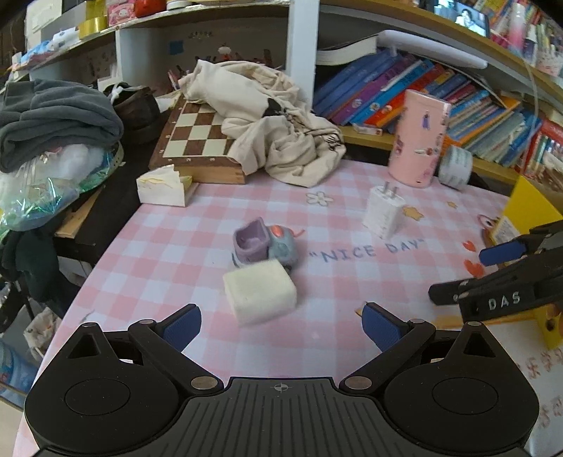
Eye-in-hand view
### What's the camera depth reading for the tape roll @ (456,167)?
About 15.6 inches

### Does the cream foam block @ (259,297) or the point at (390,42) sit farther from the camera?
The point at (390,42)

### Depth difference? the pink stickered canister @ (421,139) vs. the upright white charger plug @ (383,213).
About 2.8 inches

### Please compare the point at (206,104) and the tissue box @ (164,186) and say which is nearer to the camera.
The tissue box @ (164,186)

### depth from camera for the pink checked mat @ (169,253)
About 10.8 inches

